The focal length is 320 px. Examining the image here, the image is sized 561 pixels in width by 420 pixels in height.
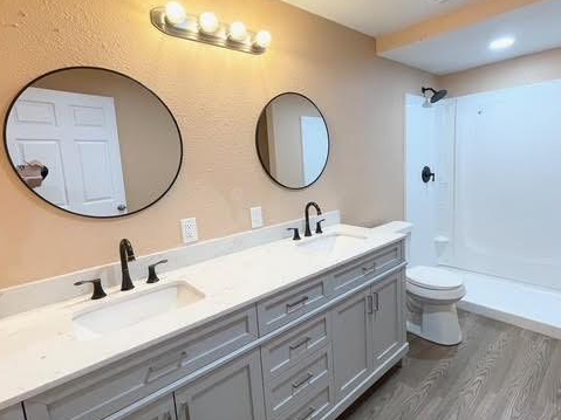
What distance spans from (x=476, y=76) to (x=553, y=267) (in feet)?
6.18

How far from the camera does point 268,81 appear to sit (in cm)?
186

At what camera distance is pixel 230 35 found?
164cm

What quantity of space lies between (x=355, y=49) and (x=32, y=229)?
218cm

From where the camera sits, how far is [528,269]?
278cm

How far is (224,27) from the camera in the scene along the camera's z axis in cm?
164

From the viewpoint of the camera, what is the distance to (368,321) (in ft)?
5.64

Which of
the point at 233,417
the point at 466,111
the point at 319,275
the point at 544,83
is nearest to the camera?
the point at 233,417

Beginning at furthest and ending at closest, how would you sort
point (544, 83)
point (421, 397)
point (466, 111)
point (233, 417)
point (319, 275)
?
point (466, 111), point (544, 83), point (421, 397), point (319, 275), point (233, 417)

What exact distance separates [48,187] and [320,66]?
1646 mm

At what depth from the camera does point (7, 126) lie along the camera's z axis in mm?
1222

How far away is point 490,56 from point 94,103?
293cm

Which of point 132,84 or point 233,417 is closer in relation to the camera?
point 233,417

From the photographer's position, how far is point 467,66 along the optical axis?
9.19ft

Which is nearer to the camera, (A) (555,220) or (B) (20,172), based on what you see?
(B) (20,172)

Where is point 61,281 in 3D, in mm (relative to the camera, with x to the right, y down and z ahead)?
(-837, 273, 1333)

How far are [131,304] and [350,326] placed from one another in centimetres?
102

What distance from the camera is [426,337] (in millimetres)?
2264

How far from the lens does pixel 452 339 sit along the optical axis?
2170 mm

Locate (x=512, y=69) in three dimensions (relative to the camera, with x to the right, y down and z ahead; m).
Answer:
(2.08, -1.26, 2.64)

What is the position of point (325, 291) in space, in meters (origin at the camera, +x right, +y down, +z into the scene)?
(0.21, 0.38, 1.48)

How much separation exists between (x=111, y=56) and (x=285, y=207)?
114 centimetres

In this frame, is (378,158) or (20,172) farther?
(378,158)
